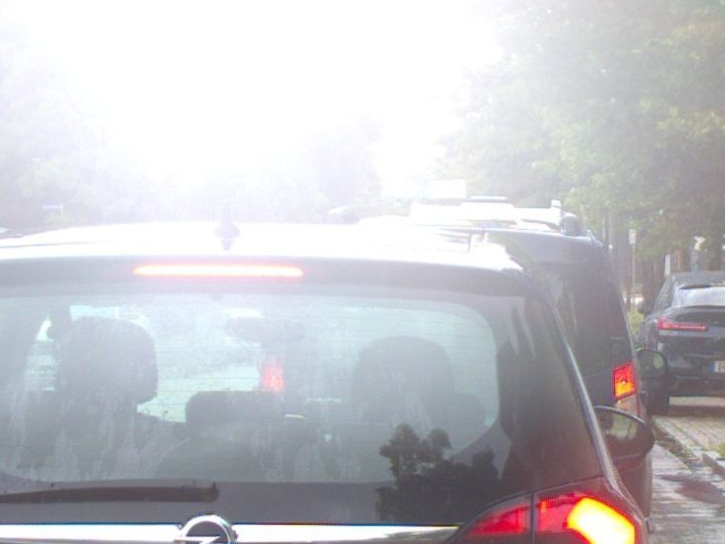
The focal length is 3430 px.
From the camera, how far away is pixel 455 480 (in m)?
6.32

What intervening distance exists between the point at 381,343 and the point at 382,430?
0.17 meters

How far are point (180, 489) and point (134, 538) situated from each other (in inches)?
4.8

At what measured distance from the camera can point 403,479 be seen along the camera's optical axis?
20.6 feet

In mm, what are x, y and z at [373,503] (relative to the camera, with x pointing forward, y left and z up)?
(6239, -19, -418)

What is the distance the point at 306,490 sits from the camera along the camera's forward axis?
628 cm

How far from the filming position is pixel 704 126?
48.5 meters

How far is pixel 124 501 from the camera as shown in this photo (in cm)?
628

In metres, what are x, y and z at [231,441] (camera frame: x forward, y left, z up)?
(6.31, 0.24, -0.31)

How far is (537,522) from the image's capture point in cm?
630

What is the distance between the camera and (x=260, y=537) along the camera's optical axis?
6.29 m

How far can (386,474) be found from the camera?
6.44 metres

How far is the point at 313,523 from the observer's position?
6264 mm

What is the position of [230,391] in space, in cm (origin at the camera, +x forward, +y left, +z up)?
(628, 24, -22)
